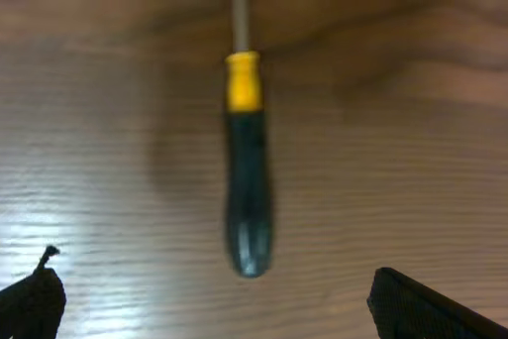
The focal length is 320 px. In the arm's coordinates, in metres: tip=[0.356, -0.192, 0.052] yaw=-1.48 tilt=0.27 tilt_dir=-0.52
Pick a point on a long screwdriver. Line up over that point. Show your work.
Long screwdriver: at (249, 214)
Where the gripper would land: (193, 222)
Offset right in the picture ~ 0.024 m
Offset up in the picture ~ 0.008 m
Picture right, in the arm's axes = (cos(yaw), sin(yaw)) = (cos(-1.48), sin(-1.48)) = (0.091, -0.996)
Picture up, in the arm's axes = (-sin(yaw), cos(yaw)) = (0.996, 0.091)
Move = offset right * picture right + offset up * picture up = 0.024 * (0.091, -0.996) + 0.008 * (0.996, 0.091) = (0.010, -0.023) m
New position = tip + move = (0.356, -0.192) + (0.010, -0.023) = (0.366, -0.215) m
Length of the move = sqrt(0.010**2 + (-0.023)**2) = 0.025 m
Lined up before moving (within 0.02 m)? 0.025 >= 0.02, so no
